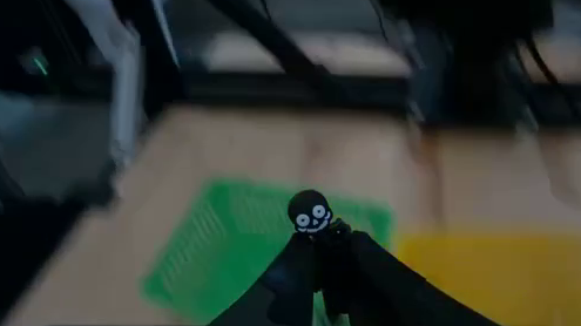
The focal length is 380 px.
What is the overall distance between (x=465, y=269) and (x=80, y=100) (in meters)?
0.508

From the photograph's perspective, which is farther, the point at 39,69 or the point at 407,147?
the point at 39,69

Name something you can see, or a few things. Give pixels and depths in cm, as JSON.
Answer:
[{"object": "tabletop", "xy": [203, 147], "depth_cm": 42.7}, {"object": "green tray", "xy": [214, 252], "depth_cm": 31.3}, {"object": "yellow tray", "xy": [531, 278], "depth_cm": 26.4}]

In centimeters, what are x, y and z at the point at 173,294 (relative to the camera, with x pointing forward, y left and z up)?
(26.8, 8.5, -9.5)

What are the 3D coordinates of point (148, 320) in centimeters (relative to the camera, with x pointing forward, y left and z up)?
(28.2, 10.8, -12.0)

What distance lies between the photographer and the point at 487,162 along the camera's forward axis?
0.368 m

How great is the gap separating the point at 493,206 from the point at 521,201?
2.6 centimetres

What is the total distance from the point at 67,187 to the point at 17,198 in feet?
0.177

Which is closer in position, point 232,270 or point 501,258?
point 501,258

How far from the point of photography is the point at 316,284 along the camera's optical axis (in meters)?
0.095

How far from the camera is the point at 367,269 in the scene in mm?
80

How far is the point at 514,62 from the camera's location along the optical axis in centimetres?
40.0

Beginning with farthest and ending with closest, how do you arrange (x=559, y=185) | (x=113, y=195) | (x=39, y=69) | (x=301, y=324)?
1. (x=39, y=69)
2. (x=113, y=195)
3. (x=559, y=185)
4. (x=301, y=324)

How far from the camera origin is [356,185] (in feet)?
1.193

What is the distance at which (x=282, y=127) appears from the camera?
1.445 ft

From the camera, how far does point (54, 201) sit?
1.249ft

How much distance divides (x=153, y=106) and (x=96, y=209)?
0.528ft

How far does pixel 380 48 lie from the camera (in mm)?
544
